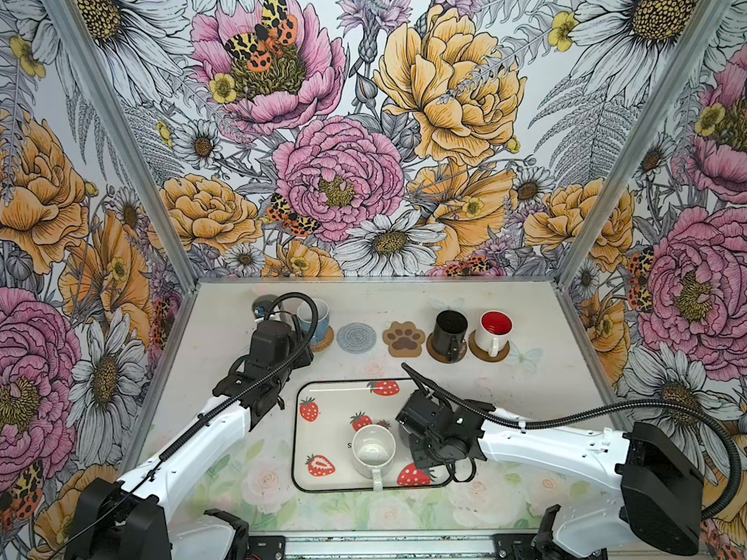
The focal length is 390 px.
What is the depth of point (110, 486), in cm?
42.6
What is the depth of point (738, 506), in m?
0.699
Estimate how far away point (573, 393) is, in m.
0.999
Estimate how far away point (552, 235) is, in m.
1.168
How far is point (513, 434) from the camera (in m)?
0.538
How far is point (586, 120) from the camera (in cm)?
92.0
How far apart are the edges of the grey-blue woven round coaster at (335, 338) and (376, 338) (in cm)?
11.4
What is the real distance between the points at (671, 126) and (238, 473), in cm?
121.7
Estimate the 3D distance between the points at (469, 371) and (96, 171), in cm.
99.7
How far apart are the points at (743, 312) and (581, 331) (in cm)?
48.9
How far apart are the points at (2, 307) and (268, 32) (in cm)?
69.7
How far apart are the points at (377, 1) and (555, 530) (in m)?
1.006
